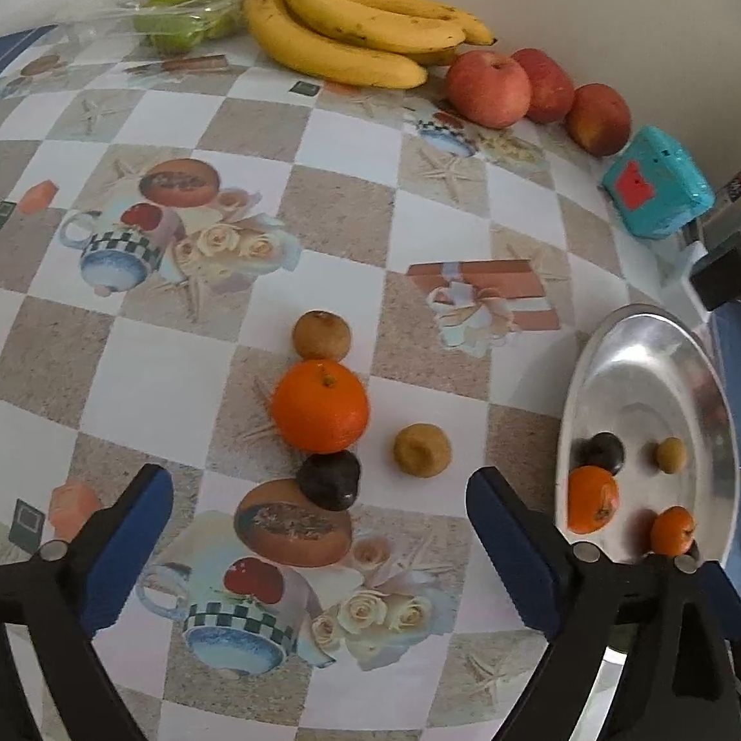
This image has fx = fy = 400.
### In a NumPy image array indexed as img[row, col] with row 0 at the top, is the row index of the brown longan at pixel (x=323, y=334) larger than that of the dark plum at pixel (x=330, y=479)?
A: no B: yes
A: no

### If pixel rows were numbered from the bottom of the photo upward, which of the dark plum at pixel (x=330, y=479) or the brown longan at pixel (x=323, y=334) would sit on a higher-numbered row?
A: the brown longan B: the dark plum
A: the brown longan

